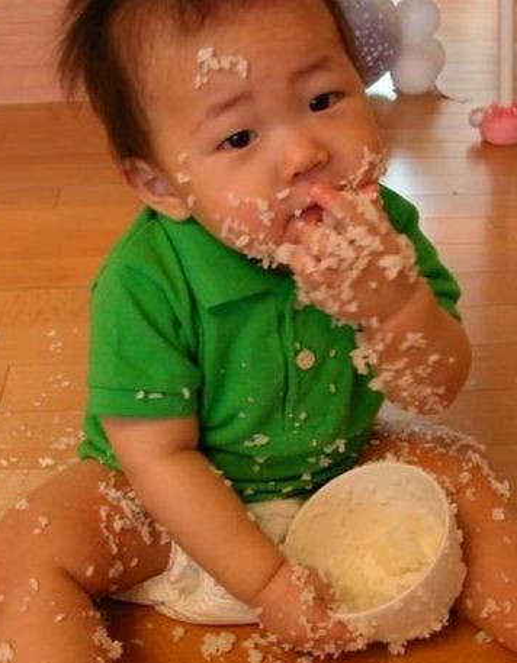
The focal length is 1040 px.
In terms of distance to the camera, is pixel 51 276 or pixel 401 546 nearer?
pixel 401 546

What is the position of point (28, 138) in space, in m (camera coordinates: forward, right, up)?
(1.85, -0.41, 0.34)

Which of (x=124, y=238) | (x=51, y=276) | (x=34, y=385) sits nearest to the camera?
(x=124, y=238)

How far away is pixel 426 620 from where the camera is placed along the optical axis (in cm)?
67

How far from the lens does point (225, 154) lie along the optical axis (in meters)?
0.64

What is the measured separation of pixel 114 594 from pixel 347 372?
0.23 metres

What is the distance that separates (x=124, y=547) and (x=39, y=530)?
0.20ft

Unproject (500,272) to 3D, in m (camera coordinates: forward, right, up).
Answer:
(1.26, 0.29, 0.07)

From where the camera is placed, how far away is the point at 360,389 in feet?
2.49

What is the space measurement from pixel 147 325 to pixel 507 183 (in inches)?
40.2

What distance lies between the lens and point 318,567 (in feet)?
2.41

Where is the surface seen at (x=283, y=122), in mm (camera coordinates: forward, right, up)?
(628, 15, 125)

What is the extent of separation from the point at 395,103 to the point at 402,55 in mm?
108

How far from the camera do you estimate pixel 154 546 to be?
73 centimetres

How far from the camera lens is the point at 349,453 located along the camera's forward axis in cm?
79

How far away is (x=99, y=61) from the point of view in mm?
670

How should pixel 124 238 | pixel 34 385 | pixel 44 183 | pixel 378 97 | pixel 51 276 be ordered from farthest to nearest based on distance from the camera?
1. pixel 378 97
2. pixel 44 183
3. pixel 51 276
4. pixel 34 385
5. pixel 124 238

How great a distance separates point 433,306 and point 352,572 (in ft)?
0.67

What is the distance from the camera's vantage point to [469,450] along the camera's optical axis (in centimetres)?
79

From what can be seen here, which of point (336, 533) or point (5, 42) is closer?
point (336, 533)

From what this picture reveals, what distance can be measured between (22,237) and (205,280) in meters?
0.77

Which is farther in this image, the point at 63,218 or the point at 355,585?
the point at 63,218

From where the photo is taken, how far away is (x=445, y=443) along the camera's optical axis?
2.59ft
